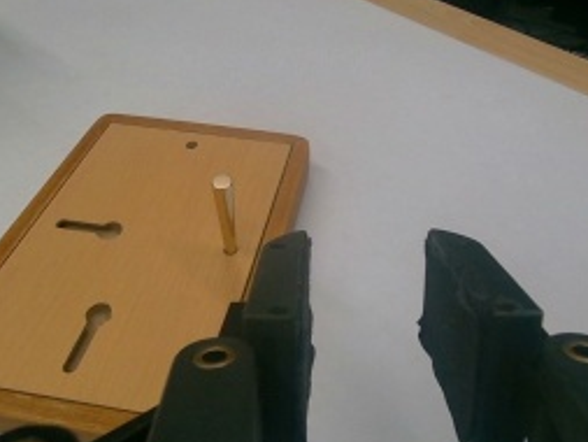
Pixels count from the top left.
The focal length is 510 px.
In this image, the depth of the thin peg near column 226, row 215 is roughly 0.199 metres.
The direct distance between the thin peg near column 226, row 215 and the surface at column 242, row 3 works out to 0.291 metres.
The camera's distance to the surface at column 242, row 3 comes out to 0.428 metres.
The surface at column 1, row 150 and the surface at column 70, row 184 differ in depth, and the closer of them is the surface at column 70, row 184.
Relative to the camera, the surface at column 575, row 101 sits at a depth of 0.343 metres.
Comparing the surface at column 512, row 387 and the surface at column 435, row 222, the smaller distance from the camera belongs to the surface at column 512, row 387.
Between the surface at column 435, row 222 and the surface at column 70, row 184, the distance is 0.181 metres.
